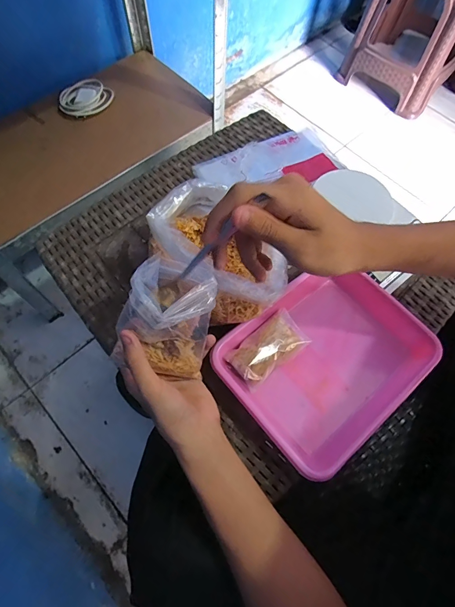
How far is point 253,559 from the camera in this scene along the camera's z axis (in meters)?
0.30

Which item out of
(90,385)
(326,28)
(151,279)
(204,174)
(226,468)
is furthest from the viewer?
(326,28)

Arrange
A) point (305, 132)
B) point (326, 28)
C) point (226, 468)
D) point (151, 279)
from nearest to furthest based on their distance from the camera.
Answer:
point (151, 279) → point (226, 468) → point (305, 132) → point (326, 28)

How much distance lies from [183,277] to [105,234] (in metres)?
0.23

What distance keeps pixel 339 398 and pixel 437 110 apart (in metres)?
1.29

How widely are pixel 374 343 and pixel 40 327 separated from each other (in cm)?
79.9

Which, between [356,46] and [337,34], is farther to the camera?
[337,34]

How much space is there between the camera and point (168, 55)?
1.01 metres

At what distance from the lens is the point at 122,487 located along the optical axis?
29.33 inches

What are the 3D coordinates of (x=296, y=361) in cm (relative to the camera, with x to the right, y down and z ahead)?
(8.3, 7.0, 42.1)

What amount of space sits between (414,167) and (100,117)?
0.98 meters

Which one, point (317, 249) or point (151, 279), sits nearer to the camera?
point (317, 249)

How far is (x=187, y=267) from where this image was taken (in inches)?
12.11

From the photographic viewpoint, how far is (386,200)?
0.49 meters

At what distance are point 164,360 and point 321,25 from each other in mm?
1609

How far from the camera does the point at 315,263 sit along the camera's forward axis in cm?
25.0

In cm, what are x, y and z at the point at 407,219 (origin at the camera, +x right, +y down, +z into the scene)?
(25.5, -11.9, 49.3)

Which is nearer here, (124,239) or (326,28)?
(124,239)

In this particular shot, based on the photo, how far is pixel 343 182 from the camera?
0.50 m

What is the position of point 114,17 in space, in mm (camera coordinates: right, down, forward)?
(-264, -668, 812)

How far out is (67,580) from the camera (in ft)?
1.88

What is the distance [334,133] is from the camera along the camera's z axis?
117.8 centimetres

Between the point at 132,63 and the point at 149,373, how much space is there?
859 mm
